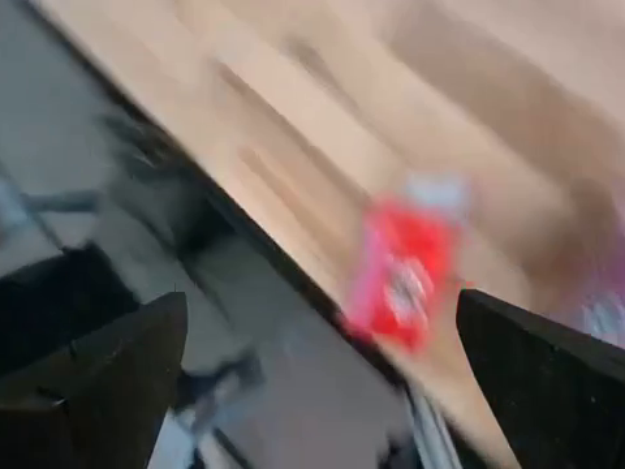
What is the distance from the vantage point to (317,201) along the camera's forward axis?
1.203 ft

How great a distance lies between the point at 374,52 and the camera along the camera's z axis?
0.310 metres

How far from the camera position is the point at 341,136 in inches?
13.38

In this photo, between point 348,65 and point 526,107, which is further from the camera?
point 348,65

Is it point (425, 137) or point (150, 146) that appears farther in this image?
point (150, 146)

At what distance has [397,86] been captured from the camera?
30.9cm

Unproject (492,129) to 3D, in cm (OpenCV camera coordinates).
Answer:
(12.0, -7.0, 28.8)

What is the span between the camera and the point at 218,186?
0.414 meters

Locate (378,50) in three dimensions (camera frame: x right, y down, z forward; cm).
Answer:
(4.7, -13.3, 30.8)

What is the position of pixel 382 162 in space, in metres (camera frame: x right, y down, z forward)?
(0.053, -0.056, 0.330)

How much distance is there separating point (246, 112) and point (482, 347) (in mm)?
324

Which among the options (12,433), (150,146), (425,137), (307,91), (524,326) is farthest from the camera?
(150,146)

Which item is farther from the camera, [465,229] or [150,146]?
[150,146]

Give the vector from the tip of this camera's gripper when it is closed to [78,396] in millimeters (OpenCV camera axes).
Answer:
(-38, 5, -51)

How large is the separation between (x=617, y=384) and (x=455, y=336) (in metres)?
0.293

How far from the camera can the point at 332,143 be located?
34.5 centimetres

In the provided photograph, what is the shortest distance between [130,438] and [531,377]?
0.075m

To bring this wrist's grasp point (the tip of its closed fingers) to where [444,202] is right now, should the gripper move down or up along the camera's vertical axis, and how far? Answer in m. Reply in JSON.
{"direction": "up", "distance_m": 0.042}

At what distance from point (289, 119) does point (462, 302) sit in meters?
0.281

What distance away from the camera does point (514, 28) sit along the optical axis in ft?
0.875

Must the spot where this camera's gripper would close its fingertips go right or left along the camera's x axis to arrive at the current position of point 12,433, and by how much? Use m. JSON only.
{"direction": "left", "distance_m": 0.039}

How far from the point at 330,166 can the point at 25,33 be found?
442 mm

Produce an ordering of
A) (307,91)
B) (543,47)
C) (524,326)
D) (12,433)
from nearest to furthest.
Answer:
1. (12,433)
2. (524,326)
3. (543,47)
4. (307,91)

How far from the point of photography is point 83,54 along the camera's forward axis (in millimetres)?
455

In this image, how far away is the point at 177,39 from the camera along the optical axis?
0.389 m

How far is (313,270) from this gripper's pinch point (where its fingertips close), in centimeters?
28.0

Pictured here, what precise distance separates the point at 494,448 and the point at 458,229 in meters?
0.187
